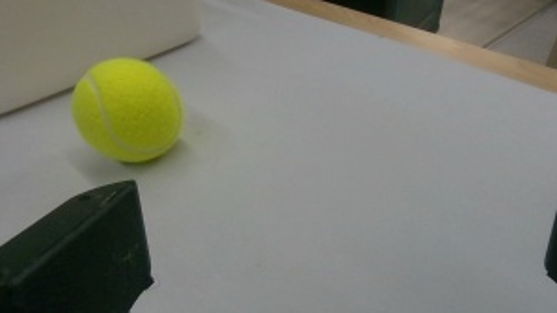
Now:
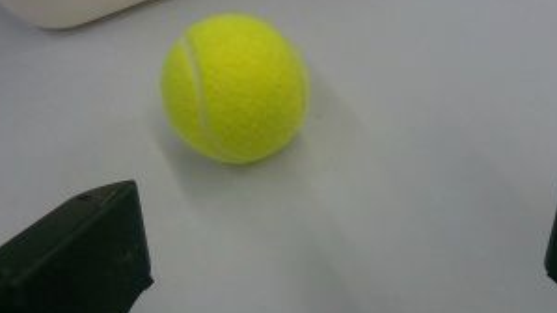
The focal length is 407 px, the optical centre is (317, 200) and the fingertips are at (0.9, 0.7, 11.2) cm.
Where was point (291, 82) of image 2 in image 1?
[165, 89]
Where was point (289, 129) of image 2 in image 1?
[171, 123]
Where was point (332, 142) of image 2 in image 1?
[211, 145]
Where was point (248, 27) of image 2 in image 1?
[130, 60]
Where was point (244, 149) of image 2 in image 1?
[138, 137]
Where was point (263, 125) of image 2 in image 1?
[149, 117]
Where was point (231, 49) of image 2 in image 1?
[119, 71]
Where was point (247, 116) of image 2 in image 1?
[135, 109]
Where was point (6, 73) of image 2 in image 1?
out of view
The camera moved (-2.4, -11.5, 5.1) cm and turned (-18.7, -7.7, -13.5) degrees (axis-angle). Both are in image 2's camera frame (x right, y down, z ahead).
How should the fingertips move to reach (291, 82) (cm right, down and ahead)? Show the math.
In image 1: (165, 89)
Lens distortion: small
Corrected for the turn = (165, 89) rotated by (18.7, 7.7, 13.5) degrees = (255, -98)
Disparity in y = -98 − 82 = -180 px
Pixels from centre = -98 − 200 = -298 px
Depth = (focal length × move down − pixels from centre × move ahead) ÷ disparity = (407 × (-11.5) − (-298) × 5.1) ÷ (-180) = (-4680.5 − (-1519.8)) ÷ (-180) = -3160.7 ÷ (-180) = 17.6 cm
Right of the camera = (x − centre x) × depth ÷ focal length = (291 − 317) × 17.6 ÷ 407 = -1.1 cm
Down from the camera = (y − centre y) × depth ÷ focal length = (82 − 200) × 17.6 ÷ 407 = -5.1 cm
From the fingertips = (right, down, depth) − fingertips = (-1.1, -5.1, 17.6) − (0.9, 0.7, 11.2) = (-2.0, -5.8, 6.4) cm
Between the fingers? no
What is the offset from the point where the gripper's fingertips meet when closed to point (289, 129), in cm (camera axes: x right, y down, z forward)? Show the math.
In image 1: (171, 123)
Lens distortion: small
Corrected for the turn = (171, 123) rotated by (18.7, 7.7, 13.5) degrees = (255, -53)
Disparity in y = -53 − 129 = -182 px
Pixels from centre = -53 − 200 = -253 px
Depth = (focal length × move down − pixels from centre × move ahead) ÷ disparity = (407 × (-11.5) − (-253) × 5.1) ÷ (-182) = (-4680.5 − (-1290.3)) ÷ (-182) = -3390.2 ÷ (-182) = 18.6 cm
Right of the camera = (x − centre x) × depth ÷ focal length = (289 − 317) × 18.6 ÷ 407 = -1.3 cm
Down from the camera = (y − centre y) × depth ÷ focal length = (129 − 200) × 18.6 ÷ 407 = -3.2 cm
From the fingertips = (right, down, depth) − fingertips = (-1.3, -3.2, 18.6) − (0.9, 0.7, 11.2) = (-2.2, -3.9, 7.4) cm
Between the fingers? no
